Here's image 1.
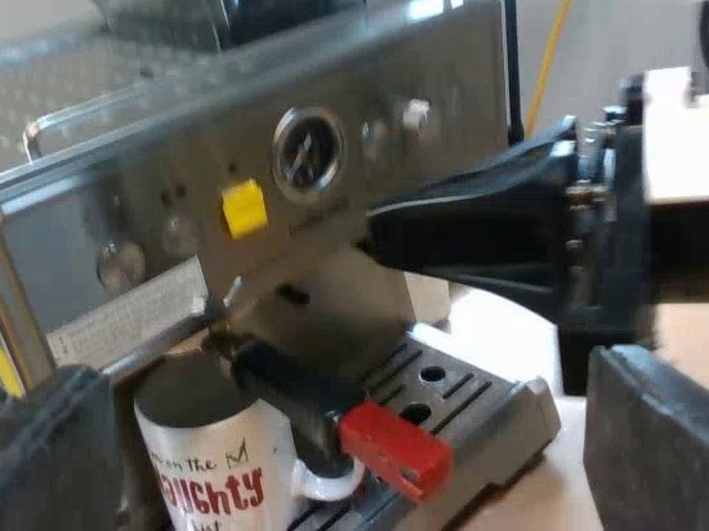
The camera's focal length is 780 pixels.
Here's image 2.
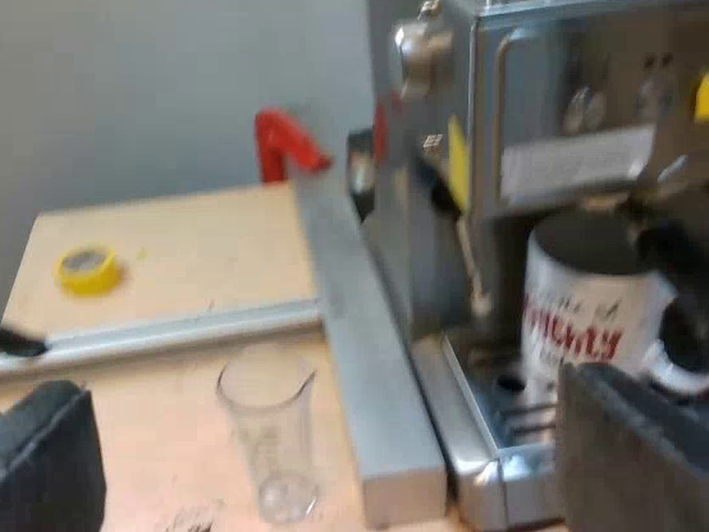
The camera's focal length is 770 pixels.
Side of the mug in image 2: right.
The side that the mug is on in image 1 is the left.
